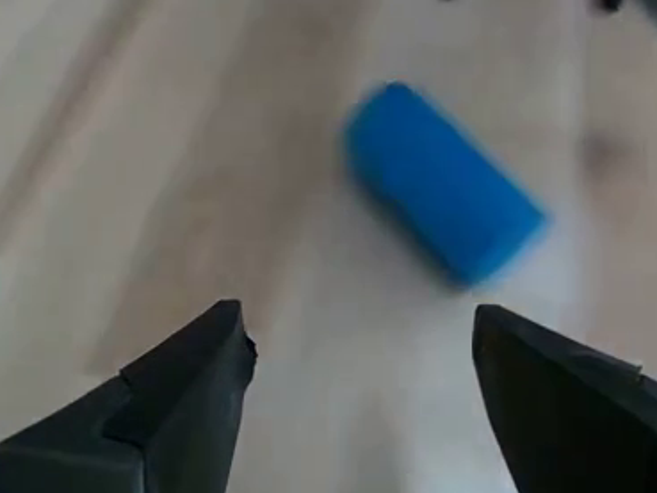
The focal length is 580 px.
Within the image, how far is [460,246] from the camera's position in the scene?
6.55 inches

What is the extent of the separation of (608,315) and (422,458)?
0.071 metres

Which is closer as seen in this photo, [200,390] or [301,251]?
[200,390]

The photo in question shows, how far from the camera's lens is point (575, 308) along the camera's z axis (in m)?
0.176

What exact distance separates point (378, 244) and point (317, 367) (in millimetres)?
44

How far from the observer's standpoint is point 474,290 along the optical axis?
0.584ft

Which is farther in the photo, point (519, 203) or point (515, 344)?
point (519, 203)

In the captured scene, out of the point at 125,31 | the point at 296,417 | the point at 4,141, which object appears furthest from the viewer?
the point at 125,31

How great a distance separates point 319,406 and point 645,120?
0.157 m

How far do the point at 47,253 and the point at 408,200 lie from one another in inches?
4.53

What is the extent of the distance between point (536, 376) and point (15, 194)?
17.8 cm

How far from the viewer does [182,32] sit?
23.4 centimetres

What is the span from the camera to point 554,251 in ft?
0.608

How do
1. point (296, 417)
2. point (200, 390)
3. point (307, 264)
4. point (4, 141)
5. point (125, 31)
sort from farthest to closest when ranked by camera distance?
point (125, 31)
point (4, 141)
point (307, 264)
point (296, 417)
point (200, 390)

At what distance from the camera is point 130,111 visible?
0.212 metres

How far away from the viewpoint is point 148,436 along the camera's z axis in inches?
2.38

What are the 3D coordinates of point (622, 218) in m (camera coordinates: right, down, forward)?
(0.096, -0.009, 0.192)

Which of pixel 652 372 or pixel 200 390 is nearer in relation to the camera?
pixel 200 390

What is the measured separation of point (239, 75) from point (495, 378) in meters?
0.164

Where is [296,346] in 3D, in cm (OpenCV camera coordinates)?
(-0.9, 2.9, 16.9)

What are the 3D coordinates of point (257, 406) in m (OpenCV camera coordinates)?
(-0.020, 0.044, 0.160)

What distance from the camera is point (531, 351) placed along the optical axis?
85 millimetres

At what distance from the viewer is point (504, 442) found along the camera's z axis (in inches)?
3.78
